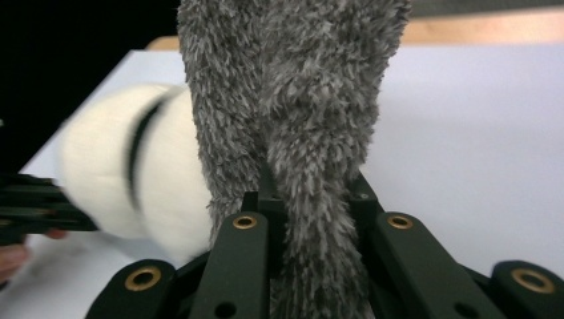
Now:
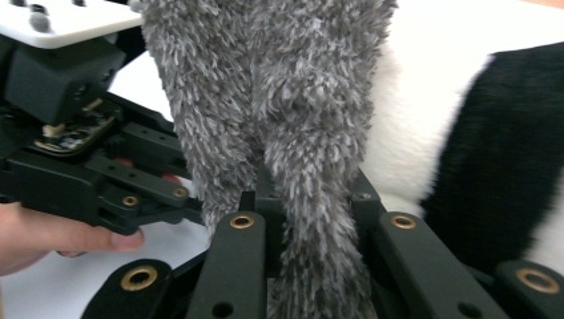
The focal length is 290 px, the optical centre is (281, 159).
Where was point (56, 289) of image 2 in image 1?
out of view
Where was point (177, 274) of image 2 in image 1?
on the gripper
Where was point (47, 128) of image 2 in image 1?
out of view
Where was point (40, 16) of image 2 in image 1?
out of view
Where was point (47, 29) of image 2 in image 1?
out of view
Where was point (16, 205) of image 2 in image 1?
out of view
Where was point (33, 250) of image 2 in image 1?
out of view
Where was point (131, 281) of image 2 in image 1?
on the gripper
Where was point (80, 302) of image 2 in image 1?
out of view
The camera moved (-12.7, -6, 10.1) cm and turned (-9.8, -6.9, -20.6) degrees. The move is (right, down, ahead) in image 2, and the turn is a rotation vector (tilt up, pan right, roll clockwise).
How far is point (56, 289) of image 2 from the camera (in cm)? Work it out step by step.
In image 1: out of view, so can't triangulate
Depth by eye ≈ 23.6 cm
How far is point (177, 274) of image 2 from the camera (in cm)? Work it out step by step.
In image 1: it moves with the camera, so can't triangulate
Depth by eye ≈ 6.3 cm
